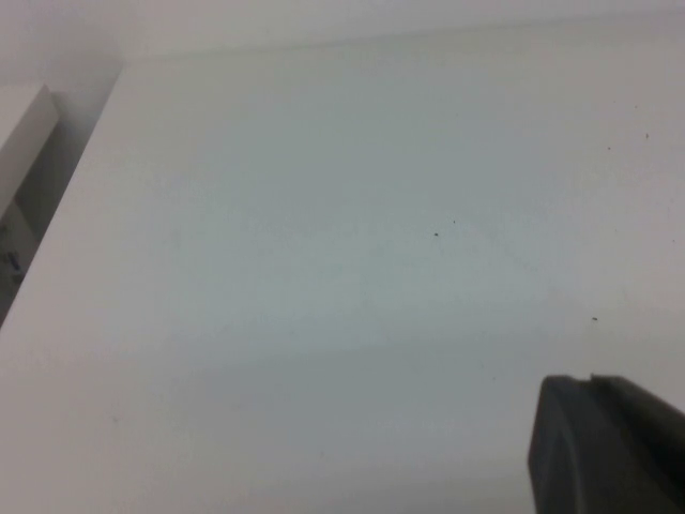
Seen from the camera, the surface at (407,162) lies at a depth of 0.41 m.
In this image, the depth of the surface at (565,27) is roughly 0.55 m.
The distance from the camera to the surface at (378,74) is 0.51 m.
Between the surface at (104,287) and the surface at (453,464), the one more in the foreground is the surface at (453,464).
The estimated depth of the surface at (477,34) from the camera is 0.55 m.
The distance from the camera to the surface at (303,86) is 0.51 m.
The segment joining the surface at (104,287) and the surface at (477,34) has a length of 0.38 m.
